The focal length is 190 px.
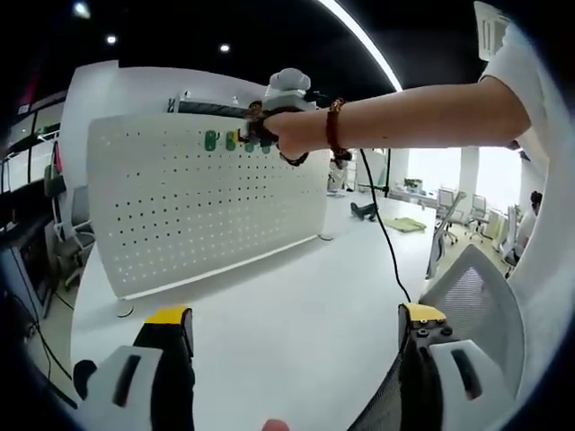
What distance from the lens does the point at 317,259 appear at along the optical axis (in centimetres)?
54.8

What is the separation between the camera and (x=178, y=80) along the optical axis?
180.8 centimetres

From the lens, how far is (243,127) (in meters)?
0.299

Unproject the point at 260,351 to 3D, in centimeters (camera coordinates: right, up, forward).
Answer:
(-5.0, -20.2, 23.9)

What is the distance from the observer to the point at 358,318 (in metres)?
0.316

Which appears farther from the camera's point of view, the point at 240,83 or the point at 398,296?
the point at 240,83

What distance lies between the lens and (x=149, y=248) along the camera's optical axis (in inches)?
11.97

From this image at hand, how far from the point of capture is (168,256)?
33.9cm

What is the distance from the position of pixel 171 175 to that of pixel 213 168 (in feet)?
0.315

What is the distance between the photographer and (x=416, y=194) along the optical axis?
2902mm

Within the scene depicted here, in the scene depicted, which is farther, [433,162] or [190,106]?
[433,162]

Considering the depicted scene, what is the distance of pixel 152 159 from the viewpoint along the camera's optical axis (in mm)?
272

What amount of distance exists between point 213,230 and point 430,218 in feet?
4.713

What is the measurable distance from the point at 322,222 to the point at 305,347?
0.526 m

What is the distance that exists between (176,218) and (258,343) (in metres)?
0.285

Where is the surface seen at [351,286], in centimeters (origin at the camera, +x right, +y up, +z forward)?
(14.2, -16.0, 42.0)

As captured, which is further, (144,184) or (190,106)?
(190,106)

